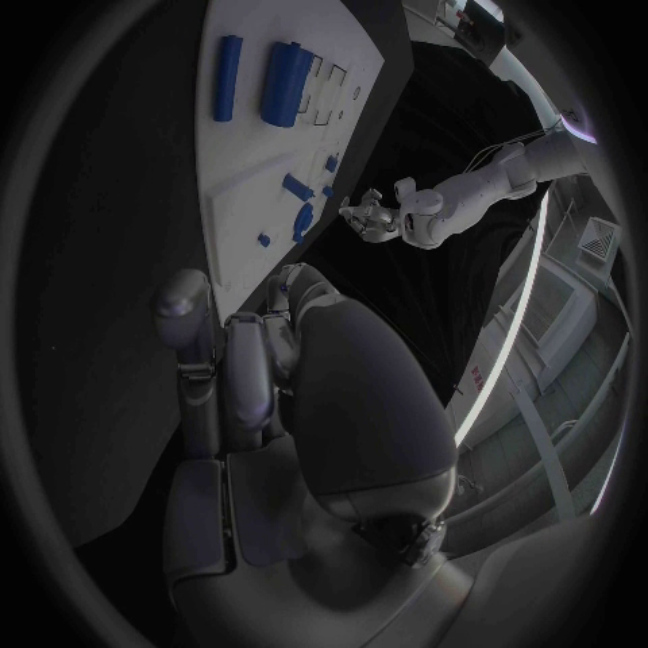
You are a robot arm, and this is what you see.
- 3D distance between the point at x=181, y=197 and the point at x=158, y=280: 7 centimetres
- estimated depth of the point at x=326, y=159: 29 centimetres
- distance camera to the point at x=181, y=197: 11 centimetres
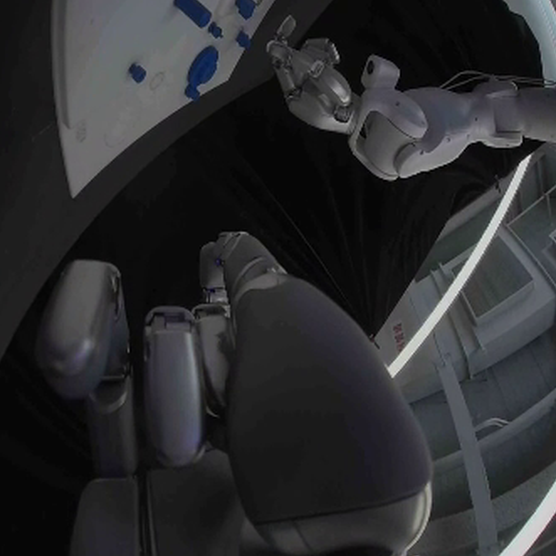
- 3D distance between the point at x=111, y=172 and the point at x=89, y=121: 12 centimetres
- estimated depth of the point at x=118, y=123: 19 centimetres
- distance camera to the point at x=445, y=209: 111 centimetres
